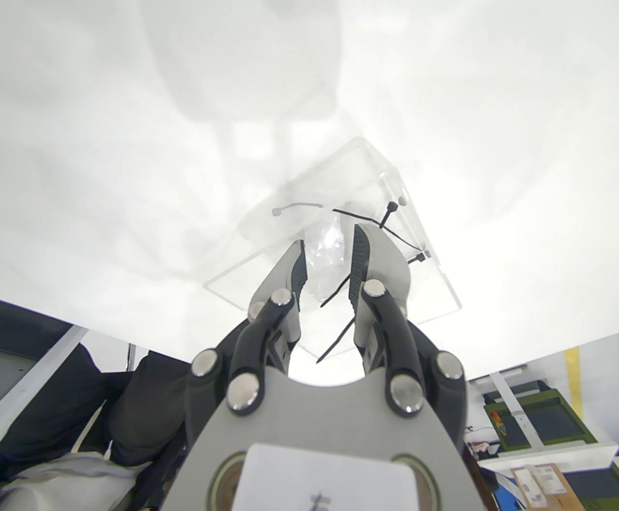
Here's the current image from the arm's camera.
far object the point at (508, 154) vs the point at (142, 385): the point at (142, 385)
the point at (396, 95) → the point at (142, 385) length: 0.86 m
sensor-to-point at (448, 142) distance: 0.10 m
range to the point at (517, 294): 0.18 m
distance camera to the point at (414, 90): 0.09 m
depth at the point at (304, 83): 0.09 m
